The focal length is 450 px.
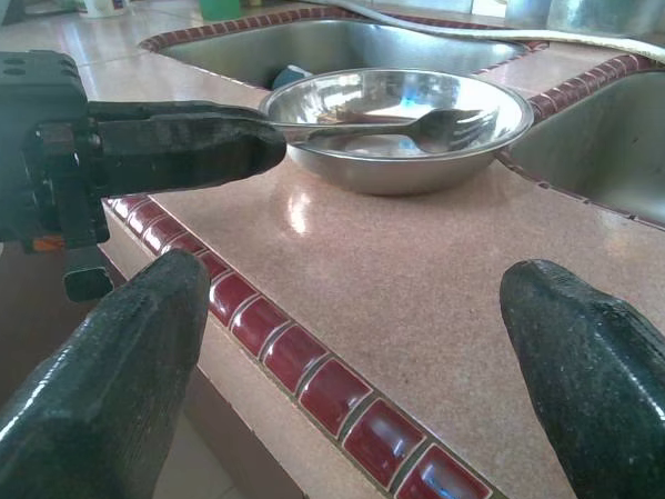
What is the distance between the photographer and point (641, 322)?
67 millimetres

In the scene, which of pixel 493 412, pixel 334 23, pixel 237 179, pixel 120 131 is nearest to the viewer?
pixel 493 412

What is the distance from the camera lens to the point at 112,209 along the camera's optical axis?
0.748 ft

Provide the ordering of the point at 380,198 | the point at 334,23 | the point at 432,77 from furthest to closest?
the point at 334,23, the point at 432,77, the point at 380,198

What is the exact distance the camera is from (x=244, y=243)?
19.2 centimetres

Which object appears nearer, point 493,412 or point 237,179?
point 493,412

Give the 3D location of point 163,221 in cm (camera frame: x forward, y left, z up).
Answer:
(21.0, 8.0, 1.3)

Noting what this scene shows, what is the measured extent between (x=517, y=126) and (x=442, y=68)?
0.424 metres

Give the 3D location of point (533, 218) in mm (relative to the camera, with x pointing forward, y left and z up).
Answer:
(201, -90, 14)

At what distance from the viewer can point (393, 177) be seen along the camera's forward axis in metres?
0.205

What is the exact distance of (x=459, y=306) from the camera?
6.15 inches

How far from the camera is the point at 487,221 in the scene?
199 mm

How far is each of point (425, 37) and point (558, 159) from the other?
307 millimetres

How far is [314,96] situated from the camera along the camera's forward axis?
0.289m

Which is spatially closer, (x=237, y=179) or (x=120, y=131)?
(x=120, y=131)

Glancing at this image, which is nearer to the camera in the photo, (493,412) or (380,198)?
(493,412)

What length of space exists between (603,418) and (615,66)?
44.4 cm

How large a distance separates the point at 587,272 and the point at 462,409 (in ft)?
0.274

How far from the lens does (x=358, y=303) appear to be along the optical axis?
0.159m

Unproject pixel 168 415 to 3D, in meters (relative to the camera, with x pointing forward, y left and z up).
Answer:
(0.074, 0.028, -0.028)

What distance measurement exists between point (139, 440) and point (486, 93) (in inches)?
10.09

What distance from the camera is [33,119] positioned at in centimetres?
13.7

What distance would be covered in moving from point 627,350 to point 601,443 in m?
0.015
